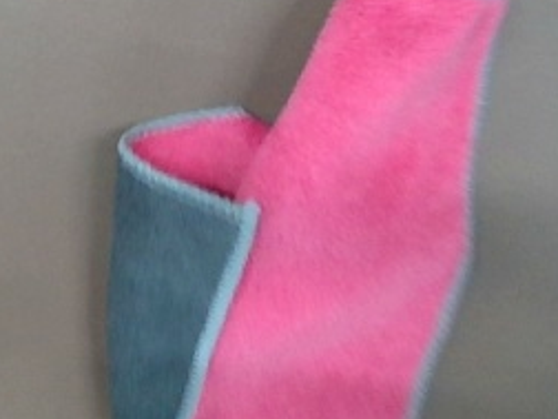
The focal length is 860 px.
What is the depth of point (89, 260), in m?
0.341
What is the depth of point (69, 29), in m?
0.323
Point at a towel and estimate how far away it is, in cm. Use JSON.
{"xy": [291, 256], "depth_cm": 31.0}
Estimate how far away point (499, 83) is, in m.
0.322
